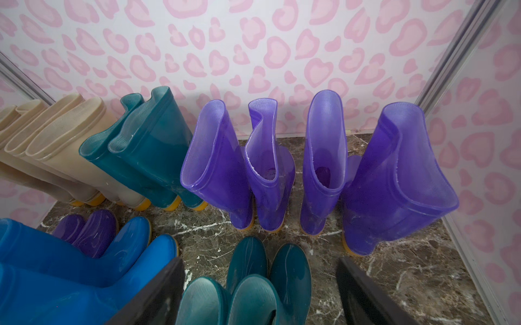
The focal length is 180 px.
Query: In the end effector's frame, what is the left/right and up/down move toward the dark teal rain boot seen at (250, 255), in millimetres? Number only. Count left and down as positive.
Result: +19, +249
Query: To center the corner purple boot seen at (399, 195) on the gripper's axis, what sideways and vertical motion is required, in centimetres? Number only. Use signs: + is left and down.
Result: -14.6, +2.6
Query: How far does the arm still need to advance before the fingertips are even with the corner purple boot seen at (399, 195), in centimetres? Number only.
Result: 9.5
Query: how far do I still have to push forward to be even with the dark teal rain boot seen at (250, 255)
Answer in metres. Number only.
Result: 0.202
